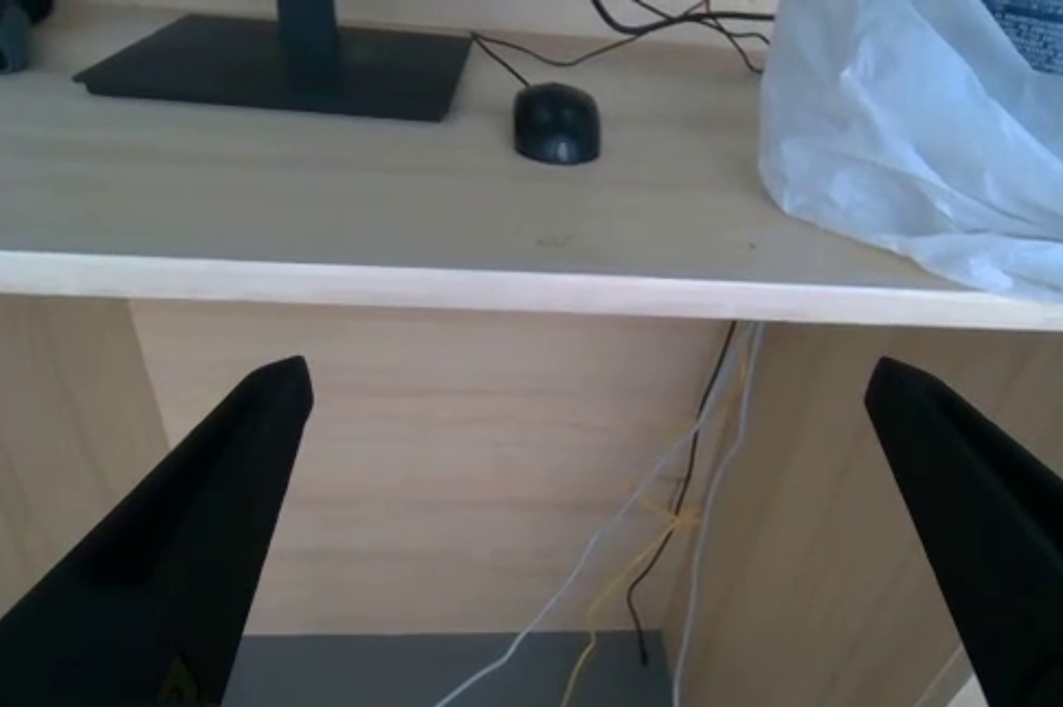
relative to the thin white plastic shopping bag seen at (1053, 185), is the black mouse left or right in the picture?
Left
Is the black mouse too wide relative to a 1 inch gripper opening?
Yep
